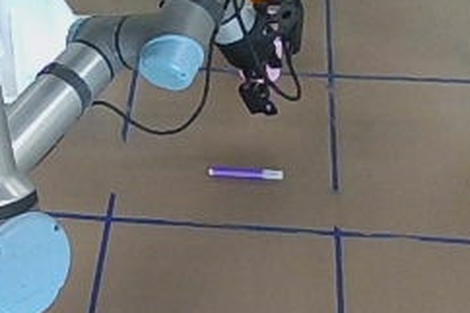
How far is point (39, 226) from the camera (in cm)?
70.7
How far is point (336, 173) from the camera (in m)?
1.316
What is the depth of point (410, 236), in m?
1.236
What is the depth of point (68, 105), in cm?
93.3
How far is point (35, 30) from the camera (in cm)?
136.5
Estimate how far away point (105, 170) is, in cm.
131.9
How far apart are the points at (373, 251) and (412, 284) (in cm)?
8.6
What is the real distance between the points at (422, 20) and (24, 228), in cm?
119.9
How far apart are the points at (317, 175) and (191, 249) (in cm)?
28.1
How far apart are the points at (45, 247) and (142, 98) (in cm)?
76.5
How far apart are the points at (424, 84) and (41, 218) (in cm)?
100.7
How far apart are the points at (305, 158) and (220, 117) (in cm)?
19.1
